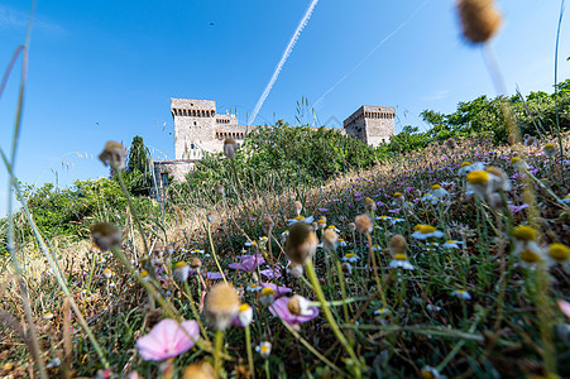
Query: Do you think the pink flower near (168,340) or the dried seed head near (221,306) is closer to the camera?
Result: The dried seed head
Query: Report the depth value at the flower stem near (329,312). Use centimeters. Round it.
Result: Around 14 cm
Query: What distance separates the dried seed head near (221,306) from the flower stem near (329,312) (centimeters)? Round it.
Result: Around 5 cm
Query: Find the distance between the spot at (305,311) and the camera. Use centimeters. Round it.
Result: Around 17 cm
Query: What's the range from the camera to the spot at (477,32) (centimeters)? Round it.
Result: Around 17 cm
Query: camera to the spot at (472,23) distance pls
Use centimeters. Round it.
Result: Around 17 cm
